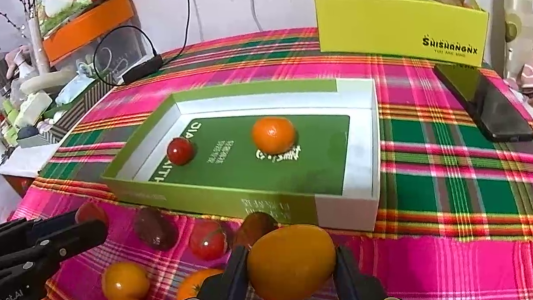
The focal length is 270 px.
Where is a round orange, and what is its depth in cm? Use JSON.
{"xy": [272, 133], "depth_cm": 22.0}
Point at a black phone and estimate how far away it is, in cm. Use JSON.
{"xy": [500, 122], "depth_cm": 21.5}
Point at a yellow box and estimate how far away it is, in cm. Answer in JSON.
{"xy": [371, 5], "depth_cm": 31.3}
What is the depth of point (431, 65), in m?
0.330
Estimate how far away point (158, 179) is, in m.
0.246
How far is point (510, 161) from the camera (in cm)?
19.0
